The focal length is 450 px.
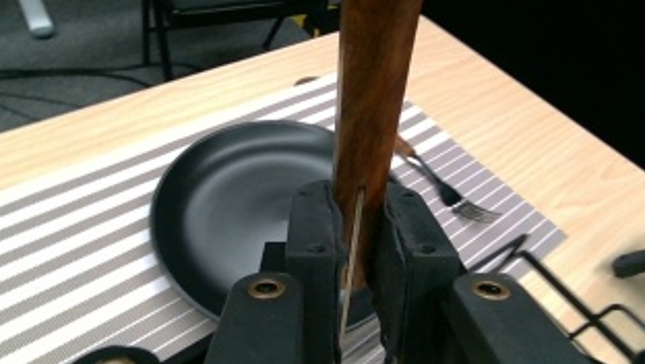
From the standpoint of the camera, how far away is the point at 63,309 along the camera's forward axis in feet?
1.00

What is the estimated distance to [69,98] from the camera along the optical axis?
1.35m

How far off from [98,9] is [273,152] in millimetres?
1610

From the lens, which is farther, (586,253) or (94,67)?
(94,67)

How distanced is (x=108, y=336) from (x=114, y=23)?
161.2 centimetres

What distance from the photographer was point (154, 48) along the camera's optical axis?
153.9 cm

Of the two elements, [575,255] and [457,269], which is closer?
[457,269]

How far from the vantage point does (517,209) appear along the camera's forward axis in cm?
43.3

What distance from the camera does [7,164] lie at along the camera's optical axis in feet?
1.24

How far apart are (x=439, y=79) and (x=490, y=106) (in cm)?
7.0

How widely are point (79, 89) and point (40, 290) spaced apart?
1.25m

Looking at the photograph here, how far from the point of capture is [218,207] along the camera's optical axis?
370 mm

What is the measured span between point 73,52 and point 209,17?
2.366 feet

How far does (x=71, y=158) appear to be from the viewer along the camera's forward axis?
39.4cm

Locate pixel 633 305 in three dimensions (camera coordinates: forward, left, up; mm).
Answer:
(380, -266, -105)

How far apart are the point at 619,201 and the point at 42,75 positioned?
155.1cm

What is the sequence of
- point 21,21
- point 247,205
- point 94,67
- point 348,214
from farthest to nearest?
point 21,21 > point 94,67 > point 247,205 > point 348,214

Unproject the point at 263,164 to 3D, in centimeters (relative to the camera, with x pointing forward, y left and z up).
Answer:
(40.6, 5.3, 1.6)

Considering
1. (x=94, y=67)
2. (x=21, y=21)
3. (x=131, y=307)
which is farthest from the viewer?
(x=21, y=21)

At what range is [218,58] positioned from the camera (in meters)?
1.55

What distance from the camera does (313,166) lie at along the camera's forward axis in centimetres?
41.3

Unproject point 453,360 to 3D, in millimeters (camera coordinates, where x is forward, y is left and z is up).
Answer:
(74, -22, -30)

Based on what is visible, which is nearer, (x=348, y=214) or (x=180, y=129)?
(x=348, y=214)
